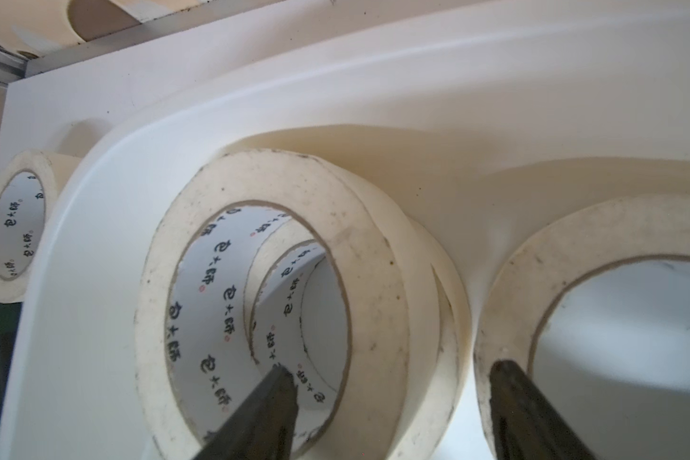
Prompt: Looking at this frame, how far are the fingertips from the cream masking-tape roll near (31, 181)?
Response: approximately 35.4 centimetres

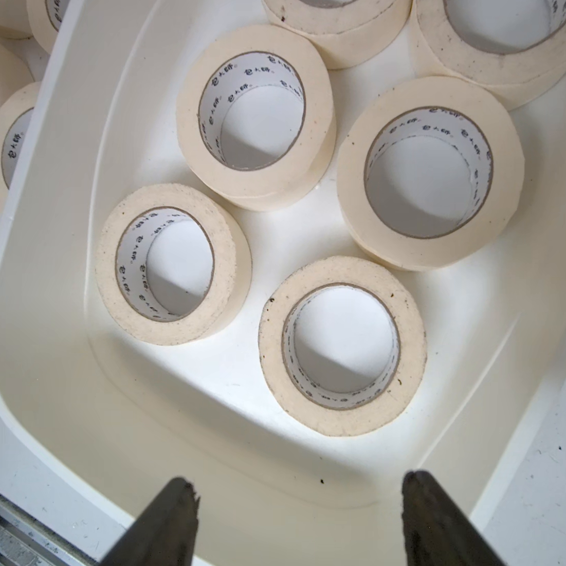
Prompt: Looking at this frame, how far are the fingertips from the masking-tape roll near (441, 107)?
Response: approximately 23.4 centimetres

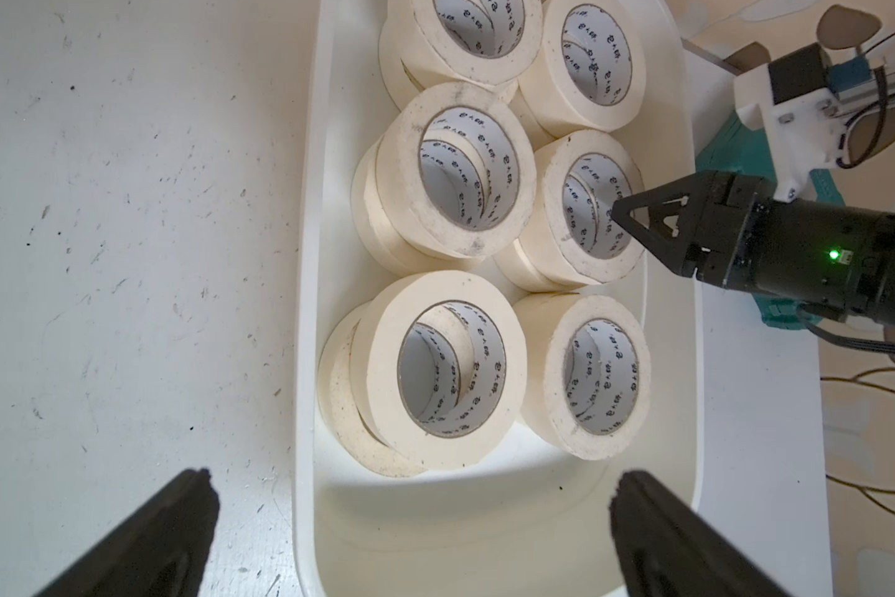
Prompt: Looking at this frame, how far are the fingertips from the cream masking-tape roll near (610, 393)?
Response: approximately 30.7 centimetres

